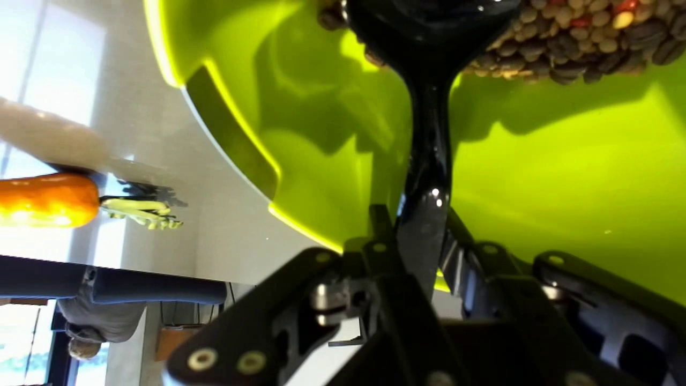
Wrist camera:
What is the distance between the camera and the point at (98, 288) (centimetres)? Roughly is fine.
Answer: 163
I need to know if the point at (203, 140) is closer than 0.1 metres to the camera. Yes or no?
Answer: No.
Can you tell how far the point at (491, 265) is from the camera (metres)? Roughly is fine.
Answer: 0.12
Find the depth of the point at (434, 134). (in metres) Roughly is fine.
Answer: 0.14
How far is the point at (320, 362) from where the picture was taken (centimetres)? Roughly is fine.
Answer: 319
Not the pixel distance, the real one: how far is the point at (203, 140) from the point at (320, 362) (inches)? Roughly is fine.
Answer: 128
